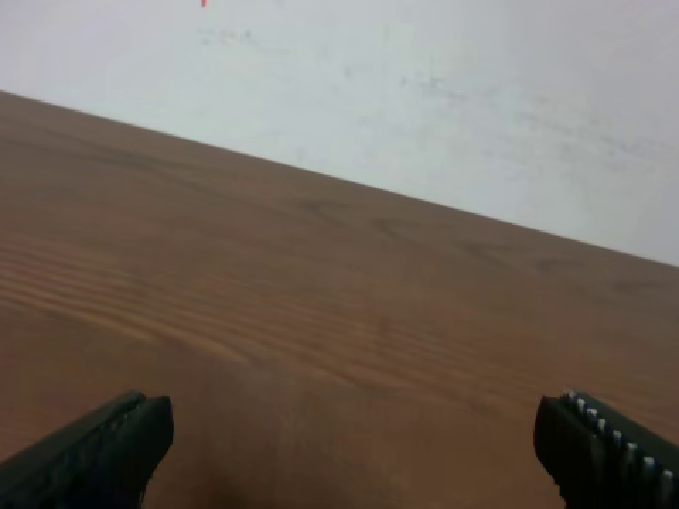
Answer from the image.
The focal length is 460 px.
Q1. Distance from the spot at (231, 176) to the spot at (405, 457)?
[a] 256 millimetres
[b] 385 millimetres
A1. [b] 385 millimetres

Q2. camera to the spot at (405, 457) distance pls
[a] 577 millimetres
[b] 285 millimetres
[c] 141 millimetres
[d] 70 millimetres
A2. [b] 285 millimetres

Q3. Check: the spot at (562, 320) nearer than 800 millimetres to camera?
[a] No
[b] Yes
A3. [b] Yes

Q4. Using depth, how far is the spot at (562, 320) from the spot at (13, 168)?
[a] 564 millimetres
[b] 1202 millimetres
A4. [a] 564 millimetres

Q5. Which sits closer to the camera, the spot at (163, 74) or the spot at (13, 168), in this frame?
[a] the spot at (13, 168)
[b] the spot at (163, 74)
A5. [a] the spot at (13, 168)

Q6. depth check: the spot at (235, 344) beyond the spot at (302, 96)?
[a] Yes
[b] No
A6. [b] No

